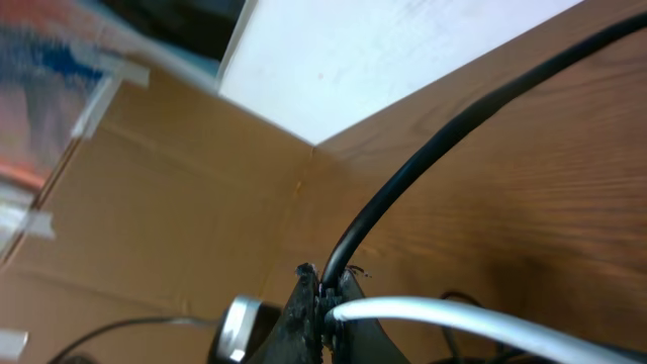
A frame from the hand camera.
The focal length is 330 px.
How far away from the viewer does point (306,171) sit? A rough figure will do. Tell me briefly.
Approximately 107 centimetres.
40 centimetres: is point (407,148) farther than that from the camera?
Yes.
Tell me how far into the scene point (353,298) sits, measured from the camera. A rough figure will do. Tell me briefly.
I'd estimate 8 centimetres.
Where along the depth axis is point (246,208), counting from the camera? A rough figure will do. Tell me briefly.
Close to 98 centimetres.
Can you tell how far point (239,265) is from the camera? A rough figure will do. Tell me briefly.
Roughly 95 centimetres.
